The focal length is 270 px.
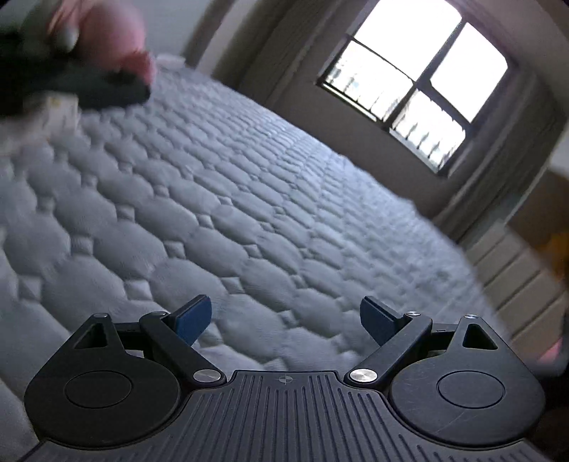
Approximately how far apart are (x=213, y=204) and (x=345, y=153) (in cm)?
186.1

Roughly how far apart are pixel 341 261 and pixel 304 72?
1.885m

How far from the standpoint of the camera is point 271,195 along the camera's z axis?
1.609 feet

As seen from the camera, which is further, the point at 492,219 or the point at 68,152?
the point at 492,219

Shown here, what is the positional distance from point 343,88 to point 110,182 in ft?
6.761

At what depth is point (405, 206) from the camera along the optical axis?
3.959 feet

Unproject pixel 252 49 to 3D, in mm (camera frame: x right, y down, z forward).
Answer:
(-245, -1399, 1657)

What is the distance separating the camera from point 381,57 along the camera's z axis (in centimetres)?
169.6

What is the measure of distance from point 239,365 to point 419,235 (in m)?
0.951

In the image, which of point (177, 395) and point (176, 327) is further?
point (176, 327)

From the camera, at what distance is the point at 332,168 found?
928 millimetres

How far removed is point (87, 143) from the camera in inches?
11.68

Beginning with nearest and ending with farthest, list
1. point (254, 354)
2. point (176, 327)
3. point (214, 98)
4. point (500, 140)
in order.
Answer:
point (176, 327) → point (254, 354) → point (214, 98) → point (500, 140)

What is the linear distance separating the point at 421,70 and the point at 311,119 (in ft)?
3.452

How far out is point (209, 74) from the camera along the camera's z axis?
1.425 metres

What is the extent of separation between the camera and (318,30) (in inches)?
61.57

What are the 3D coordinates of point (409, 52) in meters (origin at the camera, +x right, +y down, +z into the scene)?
(1.026, -1.489, 1.625)

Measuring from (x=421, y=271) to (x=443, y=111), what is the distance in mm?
1848

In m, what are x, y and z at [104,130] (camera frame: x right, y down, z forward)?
(-0.297, -0.171, 0.342)

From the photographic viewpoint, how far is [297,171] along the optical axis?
667mm

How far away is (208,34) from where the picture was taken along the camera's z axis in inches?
44.48

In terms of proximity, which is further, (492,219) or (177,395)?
(492,219)

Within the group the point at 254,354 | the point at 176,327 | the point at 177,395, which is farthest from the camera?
the point at 254,354
